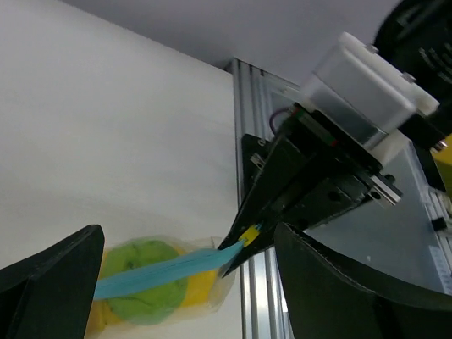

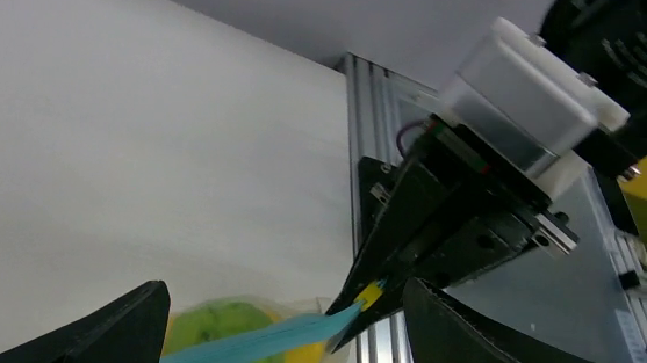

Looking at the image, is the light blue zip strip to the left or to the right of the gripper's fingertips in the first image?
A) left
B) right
A
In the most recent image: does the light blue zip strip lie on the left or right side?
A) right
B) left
B
